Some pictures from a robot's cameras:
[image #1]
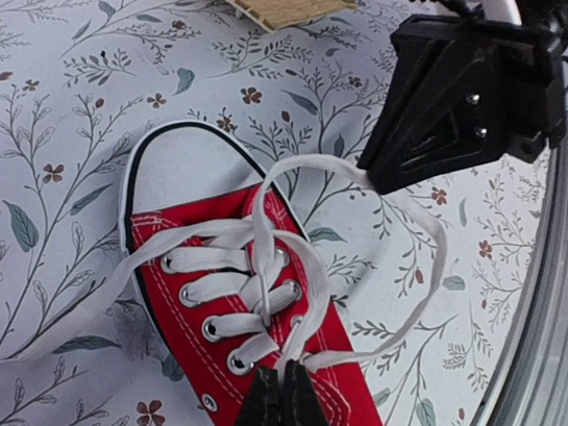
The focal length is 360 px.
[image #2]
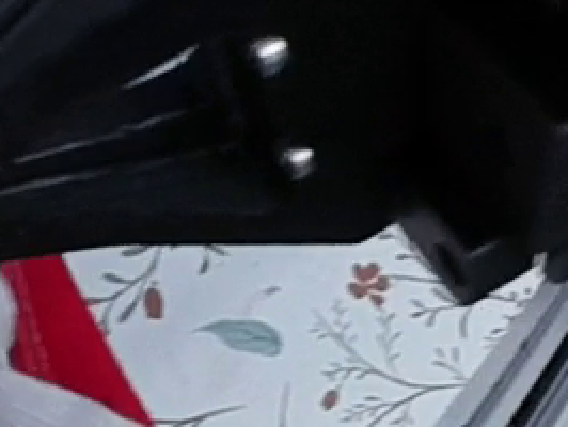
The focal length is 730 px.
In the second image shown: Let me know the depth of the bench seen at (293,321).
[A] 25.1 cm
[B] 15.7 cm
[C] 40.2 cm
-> A
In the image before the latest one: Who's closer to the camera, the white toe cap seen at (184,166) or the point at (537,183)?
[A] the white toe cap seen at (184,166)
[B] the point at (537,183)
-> A
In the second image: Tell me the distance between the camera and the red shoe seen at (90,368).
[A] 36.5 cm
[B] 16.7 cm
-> B
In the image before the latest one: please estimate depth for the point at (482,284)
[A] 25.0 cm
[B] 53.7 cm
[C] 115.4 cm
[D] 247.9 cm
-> A
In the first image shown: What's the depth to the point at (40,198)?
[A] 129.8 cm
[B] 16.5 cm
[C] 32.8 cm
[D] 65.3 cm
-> B
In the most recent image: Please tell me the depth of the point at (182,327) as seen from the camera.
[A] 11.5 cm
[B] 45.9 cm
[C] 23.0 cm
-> C
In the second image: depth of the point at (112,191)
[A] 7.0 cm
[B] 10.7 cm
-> B
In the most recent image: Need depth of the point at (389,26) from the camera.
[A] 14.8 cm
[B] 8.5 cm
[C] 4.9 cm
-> B
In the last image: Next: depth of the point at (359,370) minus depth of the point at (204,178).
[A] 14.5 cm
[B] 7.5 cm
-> A
